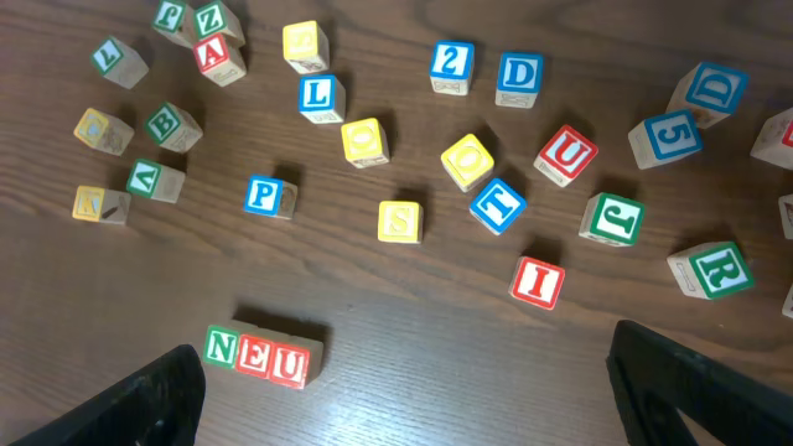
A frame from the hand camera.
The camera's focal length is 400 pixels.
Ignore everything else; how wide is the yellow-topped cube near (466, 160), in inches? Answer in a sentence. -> The real width of the yellow-topped cube near (466, 160) is roughly 1.2 in.
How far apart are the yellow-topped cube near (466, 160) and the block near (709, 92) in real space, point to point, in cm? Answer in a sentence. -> The real-world distance between the yellow-topped cube near (466, 160) and the block near (709, 92) is approximately 16.6 cm.
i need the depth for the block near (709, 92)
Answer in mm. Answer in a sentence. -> The distance from the camera to the block near (709, 92) is 267 mm.
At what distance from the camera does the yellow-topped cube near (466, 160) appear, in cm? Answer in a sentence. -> Looking through the camera, the yellow-topped cube near (466, 160) is about 29.7 cm away.
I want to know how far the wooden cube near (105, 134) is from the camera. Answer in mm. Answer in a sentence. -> Seen from the camera, the wooden cube near (105, 134) lies at a depth of 369 mm.
